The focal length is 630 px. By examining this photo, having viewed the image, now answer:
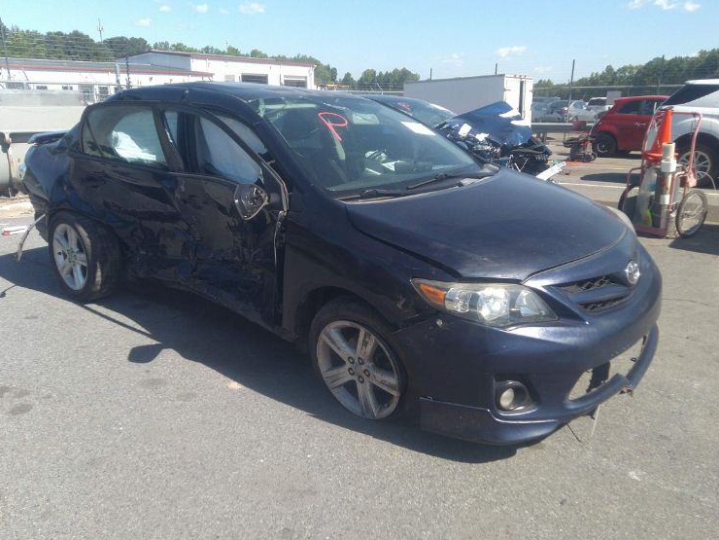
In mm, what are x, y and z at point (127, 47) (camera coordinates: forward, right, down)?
(44943, -16452, -15804)

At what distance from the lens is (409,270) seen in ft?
9.60

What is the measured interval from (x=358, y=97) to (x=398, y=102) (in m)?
7.42

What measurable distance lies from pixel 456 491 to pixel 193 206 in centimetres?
247

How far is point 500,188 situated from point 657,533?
206 cm

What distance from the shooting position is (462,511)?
106 inches

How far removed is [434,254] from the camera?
2.92 m

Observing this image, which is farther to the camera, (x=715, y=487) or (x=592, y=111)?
(x=592, y=111)

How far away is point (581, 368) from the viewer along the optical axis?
111 inches

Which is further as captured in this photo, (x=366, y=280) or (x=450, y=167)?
(x=450, y=167)

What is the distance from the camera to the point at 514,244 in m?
3.01

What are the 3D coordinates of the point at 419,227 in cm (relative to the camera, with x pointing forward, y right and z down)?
(312, 30, -21)

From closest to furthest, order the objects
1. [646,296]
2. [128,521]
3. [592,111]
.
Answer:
[128,521], [646,296], [592,111]

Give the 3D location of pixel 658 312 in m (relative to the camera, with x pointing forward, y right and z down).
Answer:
(3.35, 1.62, 0.23)

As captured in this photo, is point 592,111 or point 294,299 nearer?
point 294,299

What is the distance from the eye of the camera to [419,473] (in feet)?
9.71

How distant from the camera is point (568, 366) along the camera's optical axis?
9.12ft

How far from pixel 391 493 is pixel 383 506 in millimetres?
92

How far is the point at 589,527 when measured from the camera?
258 centimetres

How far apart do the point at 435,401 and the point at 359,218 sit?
100 cm

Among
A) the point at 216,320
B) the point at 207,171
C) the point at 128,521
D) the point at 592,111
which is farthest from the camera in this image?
the point at 592,111

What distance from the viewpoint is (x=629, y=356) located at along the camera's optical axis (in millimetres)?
3181

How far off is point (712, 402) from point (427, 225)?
199 centimetres
